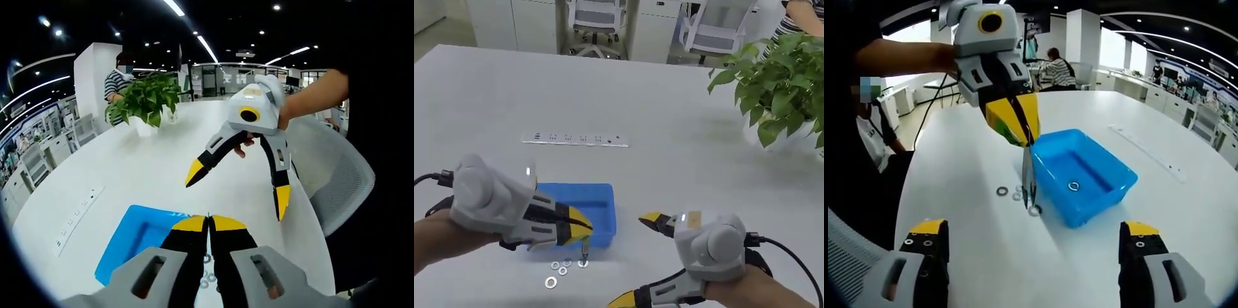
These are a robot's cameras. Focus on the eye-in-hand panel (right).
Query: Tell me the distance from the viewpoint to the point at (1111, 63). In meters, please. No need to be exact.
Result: approx. 4.02 meters
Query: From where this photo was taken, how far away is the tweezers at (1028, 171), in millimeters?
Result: approx. 148 millimeters
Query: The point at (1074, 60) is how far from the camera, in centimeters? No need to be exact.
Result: approx. 349 centimeters
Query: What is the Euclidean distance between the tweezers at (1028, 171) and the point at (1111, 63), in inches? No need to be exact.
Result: approx. 219 inches
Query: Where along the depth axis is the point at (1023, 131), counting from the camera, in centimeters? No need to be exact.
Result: approx. 13 centimeters
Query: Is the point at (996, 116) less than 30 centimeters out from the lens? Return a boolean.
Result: true
